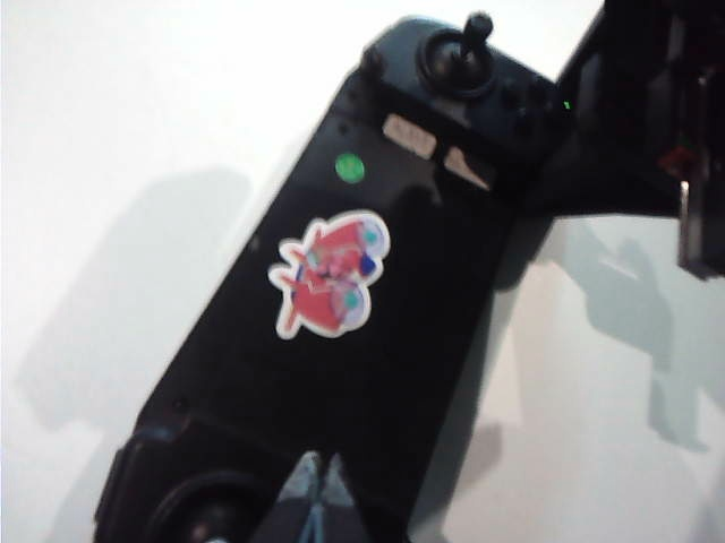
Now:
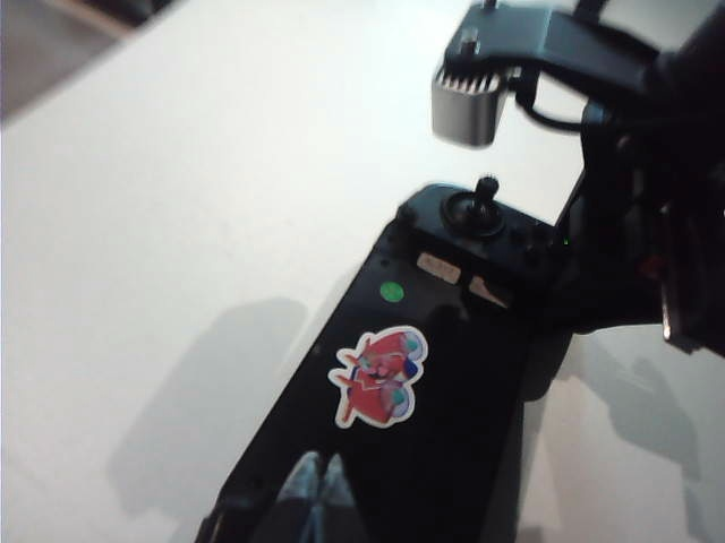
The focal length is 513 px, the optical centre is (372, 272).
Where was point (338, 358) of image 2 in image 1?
[281, 253]
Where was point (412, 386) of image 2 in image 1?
[369, 287]
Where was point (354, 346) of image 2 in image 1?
[300, 237]
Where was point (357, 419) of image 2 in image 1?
[302, 327]
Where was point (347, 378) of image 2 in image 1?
[291, 279]
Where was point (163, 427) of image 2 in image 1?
[78, 328]
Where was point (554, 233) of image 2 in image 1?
[554, 92]
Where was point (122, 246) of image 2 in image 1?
[8, 97]
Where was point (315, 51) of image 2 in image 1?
out of view
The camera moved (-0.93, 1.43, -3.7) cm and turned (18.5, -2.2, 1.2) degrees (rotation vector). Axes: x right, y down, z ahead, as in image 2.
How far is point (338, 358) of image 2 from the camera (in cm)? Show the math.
In image 1: (281, 253)
Lens distortion: small
With the camera's turn undone = (281, 253) rotated by (-18.5, 2.2, -1.2) degrees = (299, 424)
Disparity in y = 424 - 358 = 66 px
Pixels from centre = 424 - 272 = 152 px
Depth = (focal length * move down - pixels from centre * move ahead) / disparity = (513 * 1.43 - 152 * (-3.7)) / 66 = (733.59 - (-562.4)) / 66 = 1295.99 / 66 = 19.6 cm
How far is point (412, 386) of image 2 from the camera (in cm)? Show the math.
In image 1: (369, 287)
Lens distortion: small
With the camera's turn undone = (369, 287) rotated by (-18.5, 2.2, -1.2) degrees = (391, 460)
Disparity in y = 460 - 386 = 74 px
Pixels from centre = 460 - 272 = 188 px
Depth = (focal length * move down - pixels from centre * move ahead) / disparity = (513 * 1.43 - 188 * (-3.7)) / 74 = (733.59 - (-695.6)) / 74 = 1429.19 / 74 = 19.3 cm
